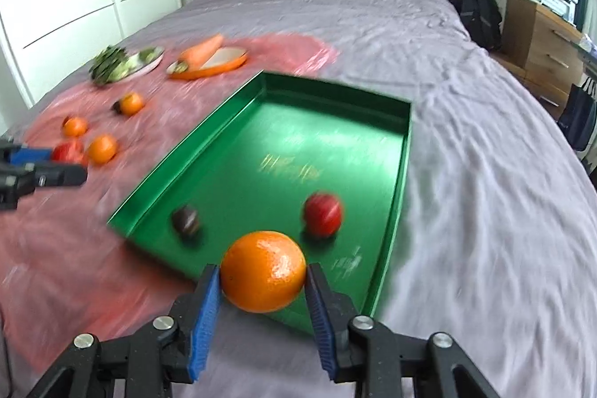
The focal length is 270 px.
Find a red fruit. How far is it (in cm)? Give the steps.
Position in the image: (322, 214)
Endpoints: (302, 216), (343, 219)
Span in the image = √((343 − 302)² + (219 − 216)²) = 41 px
Actual span ≈ 3.2 cm
Distance from the camera = focal length × actual span ÷ span in the image = 270 × 3.2 ÷ 41 = 21.1 cm
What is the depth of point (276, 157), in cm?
29.0
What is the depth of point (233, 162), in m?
0.290
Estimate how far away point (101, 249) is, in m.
0.226
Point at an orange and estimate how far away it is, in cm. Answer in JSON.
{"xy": [264, 271], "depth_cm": 10.8}
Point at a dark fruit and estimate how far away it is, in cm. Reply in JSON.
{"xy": [186, 220], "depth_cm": 21.9}
